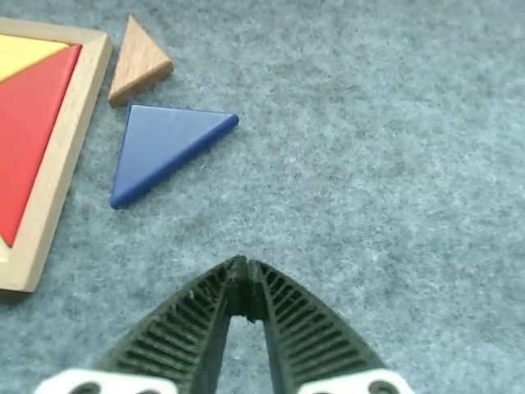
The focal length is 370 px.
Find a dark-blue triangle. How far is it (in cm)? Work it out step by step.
Location: (162, 137)
Opposite edges: (132, 104), (179, 167)
Apparent size = √((179 − 132)² + (167 − 104)²) = 79 px
True size ≈ 3.6 cm
Distance = focal length × true size / apparent size = 370 × 3.6 / 79 = 16.9 cm
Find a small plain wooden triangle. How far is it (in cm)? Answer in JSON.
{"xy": [143, 63], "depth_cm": 17.0}
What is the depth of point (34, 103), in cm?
15.9
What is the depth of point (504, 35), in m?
0.198
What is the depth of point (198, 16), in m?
0.191
